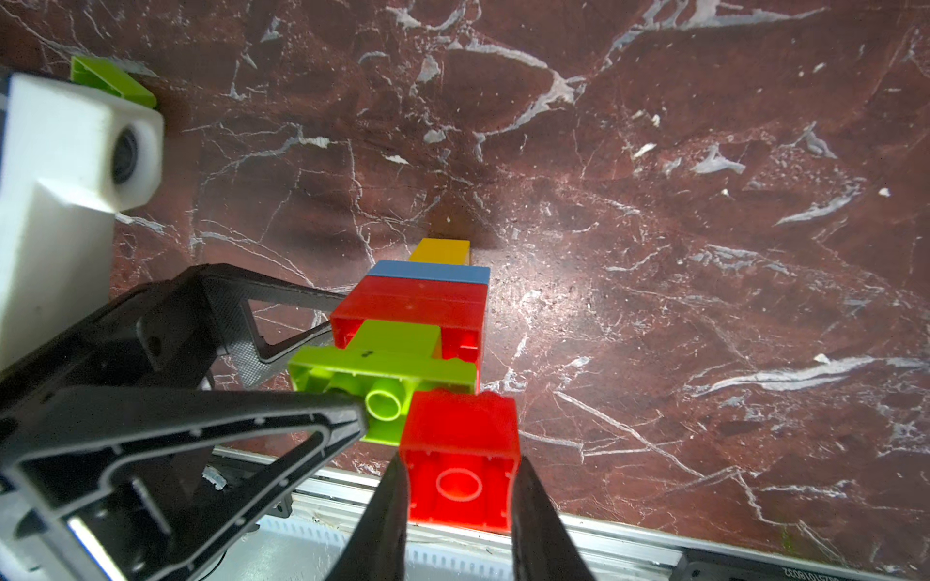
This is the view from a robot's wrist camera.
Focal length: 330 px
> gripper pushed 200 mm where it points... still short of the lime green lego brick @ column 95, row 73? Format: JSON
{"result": false}
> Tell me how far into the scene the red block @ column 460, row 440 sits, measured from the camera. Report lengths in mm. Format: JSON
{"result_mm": 88}
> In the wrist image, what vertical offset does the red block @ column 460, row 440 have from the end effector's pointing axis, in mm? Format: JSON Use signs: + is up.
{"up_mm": 13}
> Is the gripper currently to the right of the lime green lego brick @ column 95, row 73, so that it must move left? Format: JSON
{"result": true}
